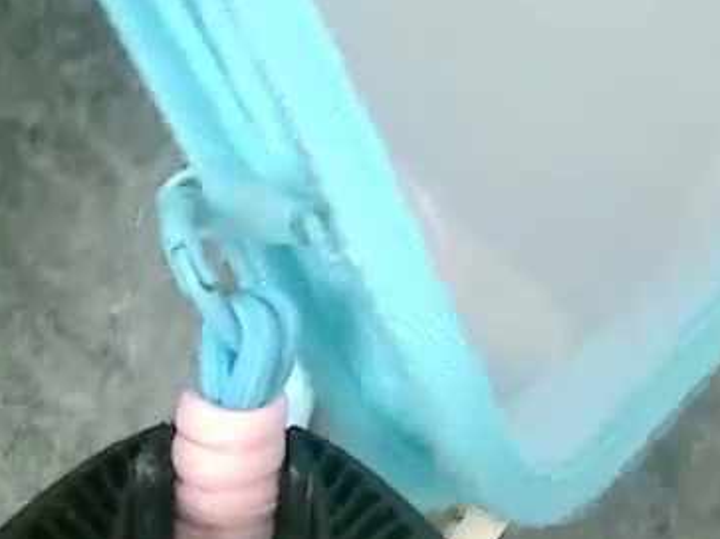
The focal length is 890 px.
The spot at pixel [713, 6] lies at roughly ten inches from the camera.
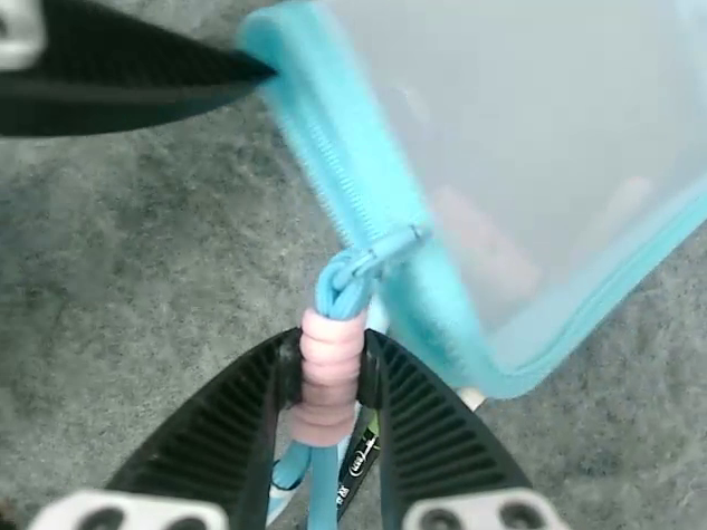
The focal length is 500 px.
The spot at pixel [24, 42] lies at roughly four inches from the camera.
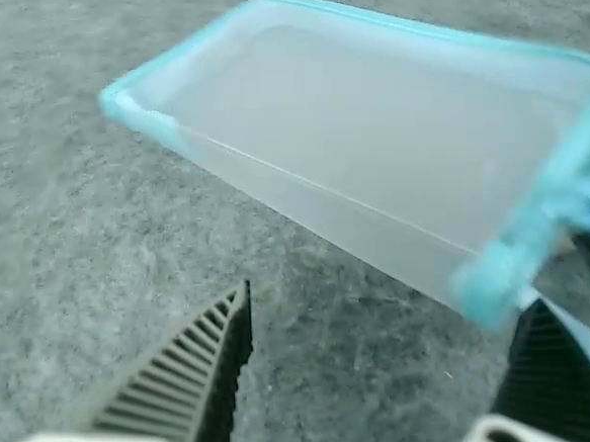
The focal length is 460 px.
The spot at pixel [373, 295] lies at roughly eight inches from the camera.
